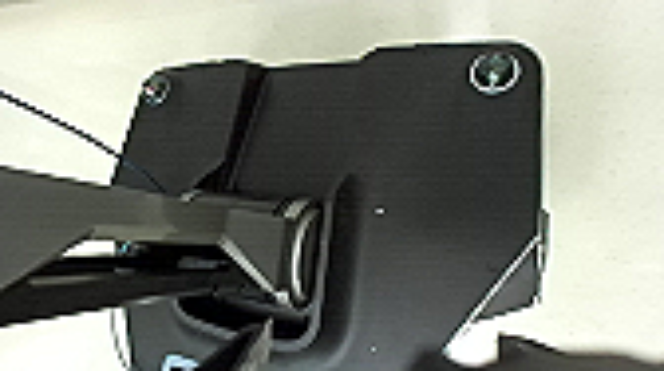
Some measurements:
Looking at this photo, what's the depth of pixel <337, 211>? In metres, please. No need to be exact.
About 0.42 metres

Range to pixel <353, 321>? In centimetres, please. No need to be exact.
About 40 centimetres

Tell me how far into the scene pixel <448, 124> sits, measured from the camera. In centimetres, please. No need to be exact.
About 43 centimetres

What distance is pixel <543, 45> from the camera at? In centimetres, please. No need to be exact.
About 68 centimetres

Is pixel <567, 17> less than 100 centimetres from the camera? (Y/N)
Y

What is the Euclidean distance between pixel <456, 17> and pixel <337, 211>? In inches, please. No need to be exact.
About 22 inches

